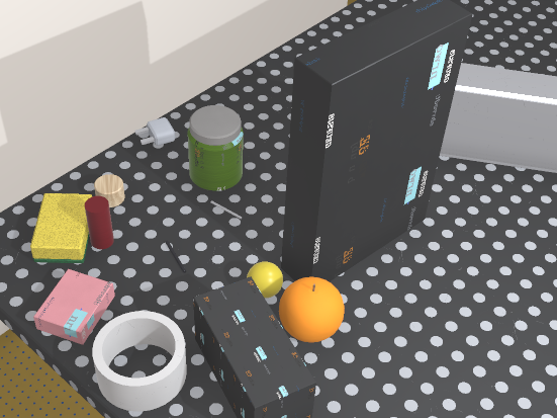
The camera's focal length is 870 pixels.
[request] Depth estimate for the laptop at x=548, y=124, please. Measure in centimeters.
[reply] 106.9
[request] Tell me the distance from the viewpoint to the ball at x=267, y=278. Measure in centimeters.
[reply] 99.9
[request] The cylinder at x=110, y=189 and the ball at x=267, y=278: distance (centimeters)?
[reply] 24.9
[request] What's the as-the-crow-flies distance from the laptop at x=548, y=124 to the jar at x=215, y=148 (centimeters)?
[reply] 41.3
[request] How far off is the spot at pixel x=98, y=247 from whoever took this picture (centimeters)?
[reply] 107.0
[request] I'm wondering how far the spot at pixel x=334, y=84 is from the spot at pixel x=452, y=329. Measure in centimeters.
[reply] 35.5
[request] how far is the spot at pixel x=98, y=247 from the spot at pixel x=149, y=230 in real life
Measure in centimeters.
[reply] 6.7
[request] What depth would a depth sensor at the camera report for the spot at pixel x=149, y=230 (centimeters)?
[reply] 109.7
